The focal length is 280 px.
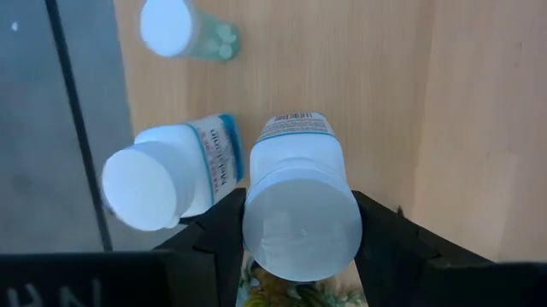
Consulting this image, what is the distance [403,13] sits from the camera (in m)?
0.148

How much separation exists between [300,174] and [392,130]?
10.5cm

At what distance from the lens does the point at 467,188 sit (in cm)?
30.1

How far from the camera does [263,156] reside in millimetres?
104

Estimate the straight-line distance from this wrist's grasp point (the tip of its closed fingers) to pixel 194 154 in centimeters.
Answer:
5.9

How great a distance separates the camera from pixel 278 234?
88 mm

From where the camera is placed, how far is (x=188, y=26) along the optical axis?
0.386 ft

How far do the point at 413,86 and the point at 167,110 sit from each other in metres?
0.243

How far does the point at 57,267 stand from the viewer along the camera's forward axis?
35 millimetres

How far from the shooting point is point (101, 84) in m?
1.446

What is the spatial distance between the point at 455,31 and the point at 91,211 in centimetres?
205.3

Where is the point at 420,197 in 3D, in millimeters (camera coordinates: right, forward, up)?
(166, 317, -48)

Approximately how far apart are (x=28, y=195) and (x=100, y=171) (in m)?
0.699

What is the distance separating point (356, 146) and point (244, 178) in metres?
0.079

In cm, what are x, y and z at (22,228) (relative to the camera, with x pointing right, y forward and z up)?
(-180.9, 195.2, -51.6)

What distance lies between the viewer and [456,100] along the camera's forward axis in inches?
11.07

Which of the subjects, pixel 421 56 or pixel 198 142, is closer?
pixel 198 142

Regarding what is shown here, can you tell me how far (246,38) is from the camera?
173 mm

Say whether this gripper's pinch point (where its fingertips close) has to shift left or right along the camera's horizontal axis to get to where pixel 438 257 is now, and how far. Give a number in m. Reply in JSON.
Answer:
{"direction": "right", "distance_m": 0.024}

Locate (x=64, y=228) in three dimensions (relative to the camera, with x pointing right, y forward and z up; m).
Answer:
(-1.427, 1.843, -0.494)

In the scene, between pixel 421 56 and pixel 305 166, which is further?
pixel 421 56

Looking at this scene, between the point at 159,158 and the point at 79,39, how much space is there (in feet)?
5.638

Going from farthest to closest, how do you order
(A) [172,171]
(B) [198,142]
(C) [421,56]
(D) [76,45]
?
(D) [76,45] > (C) [421,56] > (B) [198,142] > (A) [172,171]

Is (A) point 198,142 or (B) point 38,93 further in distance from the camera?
(B) point 38,93

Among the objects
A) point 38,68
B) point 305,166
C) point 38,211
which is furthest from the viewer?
point 38,211

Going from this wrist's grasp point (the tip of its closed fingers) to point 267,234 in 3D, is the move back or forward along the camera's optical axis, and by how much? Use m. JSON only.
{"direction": "back", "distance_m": 0.022}

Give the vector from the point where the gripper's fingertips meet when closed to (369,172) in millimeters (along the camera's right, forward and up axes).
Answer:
(49, 67, 8)
